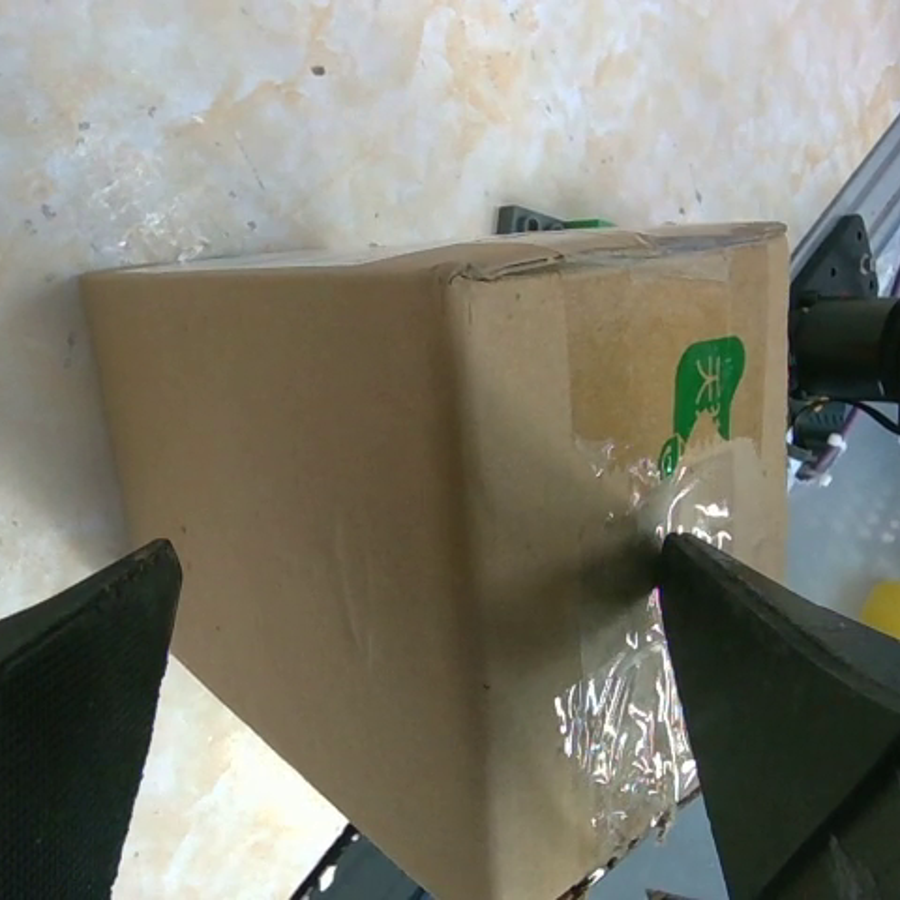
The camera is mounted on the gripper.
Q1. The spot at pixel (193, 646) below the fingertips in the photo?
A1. yes

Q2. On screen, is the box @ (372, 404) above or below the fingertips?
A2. above

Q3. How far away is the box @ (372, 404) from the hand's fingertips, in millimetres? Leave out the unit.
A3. 34

